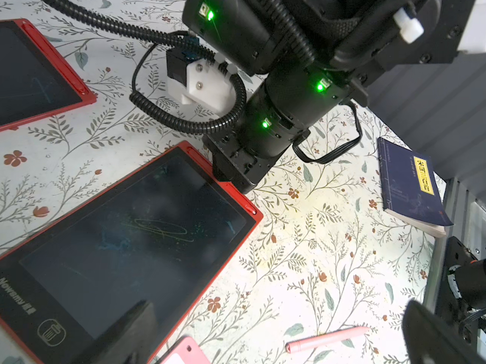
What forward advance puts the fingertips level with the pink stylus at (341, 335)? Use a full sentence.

Measured along the approach axis, the fingertips are short of the pink stylus at (341, 335) by 12.3 centimeters.

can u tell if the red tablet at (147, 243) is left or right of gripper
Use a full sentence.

Aligning the TCP with the red tablet at (147, 243) requires a shift to the left.

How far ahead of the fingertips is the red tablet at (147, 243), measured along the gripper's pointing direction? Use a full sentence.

Moving straight along its axis, the tool tip reaches the level of the red tablet at (147, 243) after 13.6 centimeters.

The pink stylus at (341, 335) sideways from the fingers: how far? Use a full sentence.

For the fingers to line up with the pink stylus at (341, 335), the hand should shift 7.7 centimeters to the right.

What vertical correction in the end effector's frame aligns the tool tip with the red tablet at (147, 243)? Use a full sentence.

The gripper's vertical error to the red tablet at (147, 243), expressed in its own frame, is 9.3 centimeters down.

